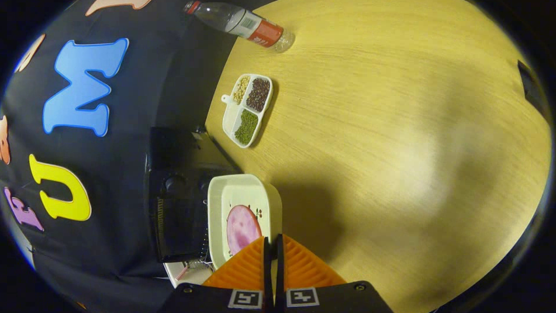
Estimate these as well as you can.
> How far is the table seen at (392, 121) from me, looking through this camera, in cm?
17.0
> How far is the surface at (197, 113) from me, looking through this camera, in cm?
55.9
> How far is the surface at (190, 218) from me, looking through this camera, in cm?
35.8
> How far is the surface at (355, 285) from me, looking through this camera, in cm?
6.1
